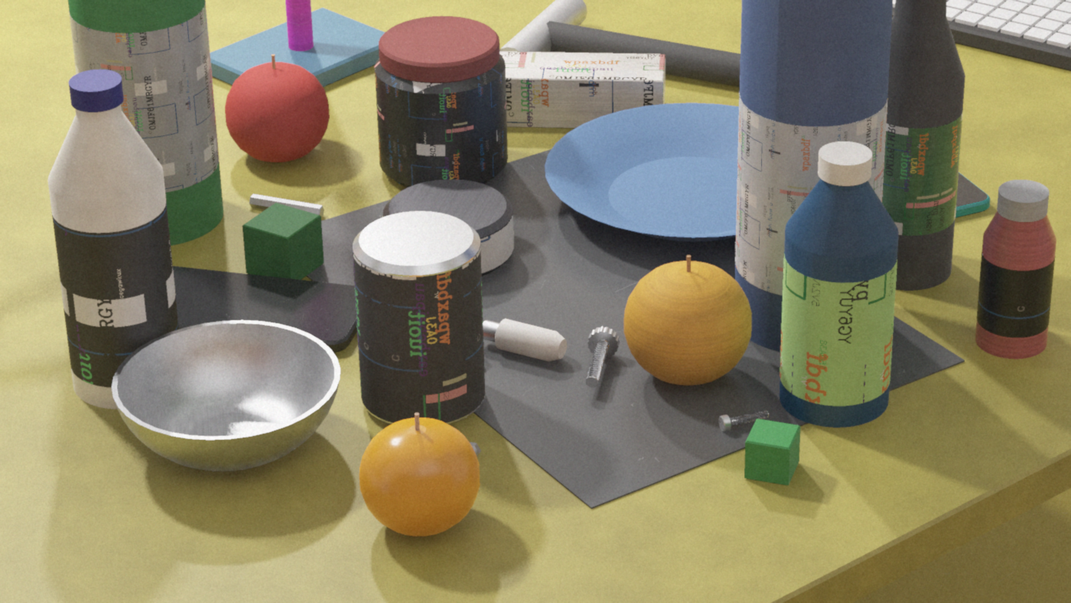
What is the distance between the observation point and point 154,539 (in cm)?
143.7

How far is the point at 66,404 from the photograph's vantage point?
156.1cm

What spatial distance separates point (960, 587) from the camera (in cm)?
262.0

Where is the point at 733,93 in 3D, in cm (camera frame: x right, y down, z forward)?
(14.6, -15.3, 192.1)

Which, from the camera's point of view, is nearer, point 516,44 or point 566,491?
point 566,491

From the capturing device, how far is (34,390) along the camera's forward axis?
157.5cm

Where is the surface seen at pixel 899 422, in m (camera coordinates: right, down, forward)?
(0.214, 0.071, 1.528)

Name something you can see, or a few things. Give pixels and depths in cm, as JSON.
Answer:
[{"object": "cube", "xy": [772, 451], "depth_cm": 146.3}, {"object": "jar", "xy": [441, 101], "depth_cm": 174.8}]

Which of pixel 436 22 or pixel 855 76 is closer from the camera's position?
pixel 855 76

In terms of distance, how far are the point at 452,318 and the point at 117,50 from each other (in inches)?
12.73

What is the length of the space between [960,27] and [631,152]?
0.323 meters

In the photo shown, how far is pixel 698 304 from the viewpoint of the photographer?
4.999ft

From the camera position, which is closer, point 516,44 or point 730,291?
point 730,291

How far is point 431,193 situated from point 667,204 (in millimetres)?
165

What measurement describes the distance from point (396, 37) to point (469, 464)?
0.456 metres

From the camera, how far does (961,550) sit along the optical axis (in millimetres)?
2675

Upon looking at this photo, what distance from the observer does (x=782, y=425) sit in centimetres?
147.9

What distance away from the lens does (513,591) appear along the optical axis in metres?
1.389
